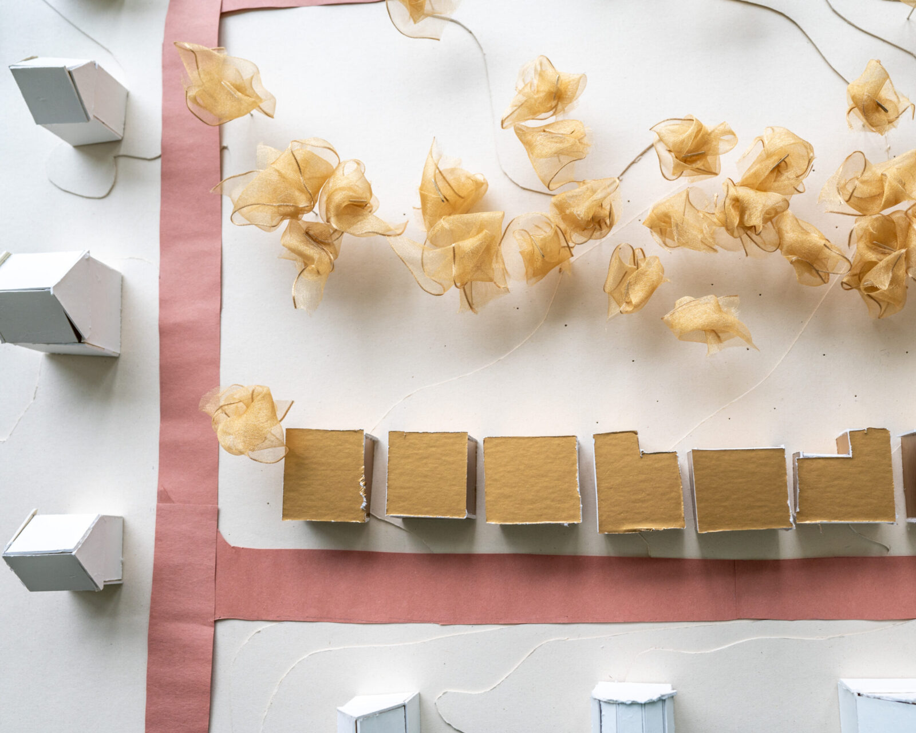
Give the 3D distance separating the crumpled gold organza bloom located at (280, 183) and the small white model house located at (72, 98). (in cm) Roughly is fine. Spell it out.
eleven centimetres
Looking at the mustard colored paper block located at (740, 489), how wide is it, in cm? Roughly is fine. Spell it out.
four centimetres
longest dimension the crumpled gold organza bloom located at (280, 183)
(in cm) Roughly is fine. Spell it out.
six centimetres
